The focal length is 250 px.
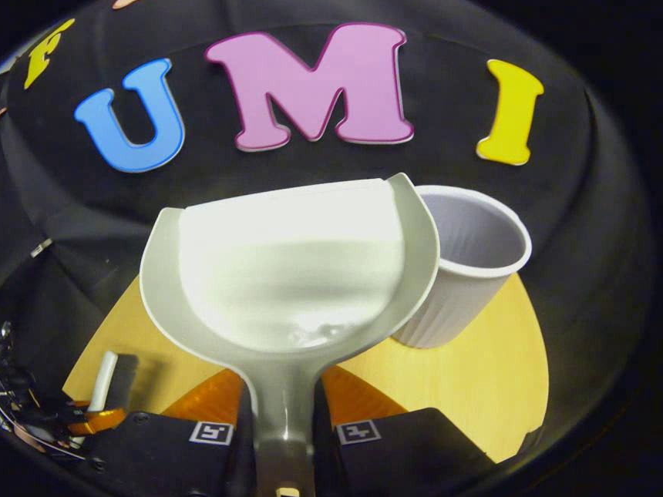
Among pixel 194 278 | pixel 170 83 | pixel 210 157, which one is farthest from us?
pixel 210 157

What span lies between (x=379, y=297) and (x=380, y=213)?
0.070 m

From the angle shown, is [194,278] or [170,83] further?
[170,83]

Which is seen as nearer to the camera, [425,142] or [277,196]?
[277,196]

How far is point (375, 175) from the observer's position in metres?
0.513

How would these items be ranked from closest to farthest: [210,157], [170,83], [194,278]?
[194,278] → [170,83] → [210,157]

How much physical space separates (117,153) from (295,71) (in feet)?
1.573

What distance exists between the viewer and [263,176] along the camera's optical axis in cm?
50.9

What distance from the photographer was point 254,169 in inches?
19.32

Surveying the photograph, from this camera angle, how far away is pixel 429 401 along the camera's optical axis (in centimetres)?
30.1

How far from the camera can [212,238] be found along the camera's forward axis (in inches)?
6.79

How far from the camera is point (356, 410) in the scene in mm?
79

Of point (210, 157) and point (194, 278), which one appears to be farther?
point (210, 157)

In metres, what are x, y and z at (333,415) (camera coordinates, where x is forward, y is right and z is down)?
(0.076, 0.005, 0.074)

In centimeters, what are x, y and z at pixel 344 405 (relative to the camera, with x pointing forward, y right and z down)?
(8.3, 0.9, 7.4)

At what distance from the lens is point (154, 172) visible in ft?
1.511

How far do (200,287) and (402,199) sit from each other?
0.166 metres

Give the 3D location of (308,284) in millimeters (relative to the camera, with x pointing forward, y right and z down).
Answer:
(164, -15, 28)

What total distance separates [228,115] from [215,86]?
0.077m

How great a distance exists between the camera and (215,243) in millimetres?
171

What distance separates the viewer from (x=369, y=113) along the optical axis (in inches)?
15.55

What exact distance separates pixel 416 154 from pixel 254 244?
439 millimetres

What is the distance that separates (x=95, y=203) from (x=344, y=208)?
79.2 centimetres
